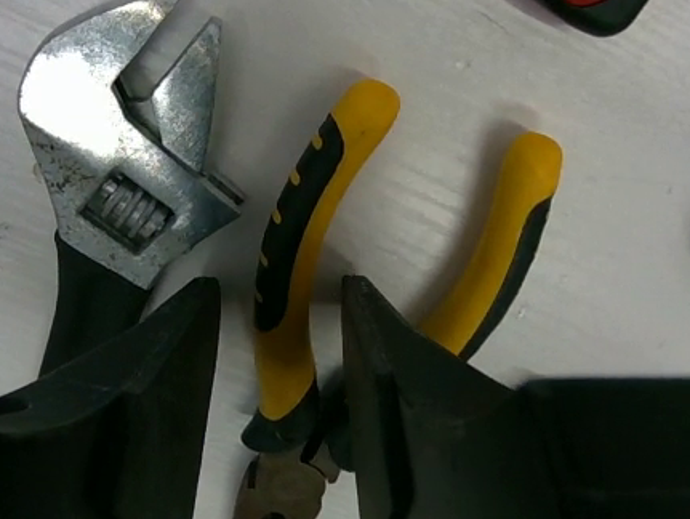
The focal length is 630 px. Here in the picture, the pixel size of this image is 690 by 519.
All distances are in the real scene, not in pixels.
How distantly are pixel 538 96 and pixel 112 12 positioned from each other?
0.087 metres

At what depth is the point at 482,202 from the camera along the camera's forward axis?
0.143 metres

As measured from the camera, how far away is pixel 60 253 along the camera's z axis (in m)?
0.133

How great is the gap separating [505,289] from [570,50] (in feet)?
0.170

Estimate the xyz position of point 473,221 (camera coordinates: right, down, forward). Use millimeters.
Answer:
(29, -9, 145)

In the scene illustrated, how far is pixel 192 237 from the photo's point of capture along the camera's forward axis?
0.130m

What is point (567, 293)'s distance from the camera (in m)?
0.157

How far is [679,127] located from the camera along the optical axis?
13.9cm

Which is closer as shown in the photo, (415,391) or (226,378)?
(415,391)

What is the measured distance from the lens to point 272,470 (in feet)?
0.534

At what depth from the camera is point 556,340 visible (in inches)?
6.42

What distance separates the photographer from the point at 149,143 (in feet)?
0.387

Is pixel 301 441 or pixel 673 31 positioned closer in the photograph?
pixel 673 31

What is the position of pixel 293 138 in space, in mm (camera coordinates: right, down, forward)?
(-11, -26, 132)

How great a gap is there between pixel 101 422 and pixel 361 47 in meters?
0.088

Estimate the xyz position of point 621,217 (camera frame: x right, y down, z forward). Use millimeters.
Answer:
(64, -10, 148)

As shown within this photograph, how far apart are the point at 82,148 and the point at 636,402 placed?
0.359 ft

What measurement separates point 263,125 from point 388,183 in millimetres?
30

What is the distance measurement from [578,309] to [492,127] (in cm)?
5.4

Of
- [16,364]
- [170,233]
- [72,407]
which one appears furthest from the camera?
[16,364]

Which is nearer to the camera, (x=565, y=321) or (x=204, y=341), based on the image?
(x=204, y=341)

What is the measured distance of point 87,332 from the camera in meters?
0.142

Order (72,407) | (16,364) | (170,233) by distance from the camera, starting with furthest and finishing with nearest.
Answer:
(16,364) → (170,233) → (72,407)
